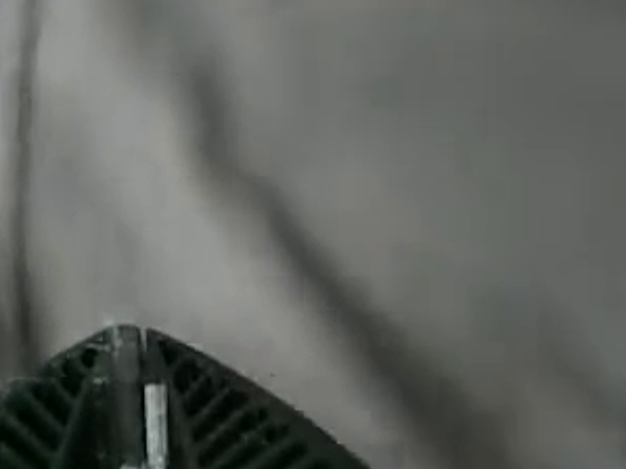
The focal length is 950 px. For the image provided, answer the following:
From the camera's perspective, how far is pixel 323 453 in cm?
10.0

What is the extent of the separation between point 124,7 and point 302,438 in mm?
95

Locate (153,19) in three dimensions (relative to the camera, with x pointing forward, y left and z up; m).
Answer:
(0.168, 0.028, 0.039)

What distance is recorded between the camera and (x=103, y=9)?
0.166m

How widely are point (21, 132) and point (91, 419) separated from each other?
0.255 feet

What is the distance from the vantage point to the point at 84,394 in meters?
0.110

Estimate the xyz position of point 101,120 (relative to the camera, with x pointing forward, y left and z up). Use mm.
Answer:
(173, 39, 21)

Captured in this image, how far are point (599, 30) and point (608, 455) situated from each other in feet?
0.297

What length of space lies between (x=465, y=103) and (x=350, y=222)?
0.031 metres

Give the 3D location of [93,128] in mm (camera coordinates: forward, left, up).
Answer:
(174, 41, 20)

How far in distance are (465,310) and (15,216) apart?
0.305 feet

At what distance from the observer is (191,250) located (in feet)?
0.607

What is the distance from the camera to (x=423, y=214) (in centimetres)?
19.3

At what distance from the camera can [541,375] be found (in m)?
0.208

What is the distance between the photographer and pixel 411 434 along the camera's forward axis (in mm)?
207

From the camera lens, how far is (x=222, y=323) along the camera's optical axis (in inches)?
7.56

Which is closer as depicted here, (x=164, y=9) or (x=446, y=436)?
(x=164, y=9)

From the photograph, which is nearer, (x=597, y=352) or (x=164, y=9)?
(x=164, y=9)

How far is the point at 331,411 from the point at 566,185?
0.213 ft

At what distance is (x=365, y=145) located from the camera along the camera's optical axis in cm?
18.5
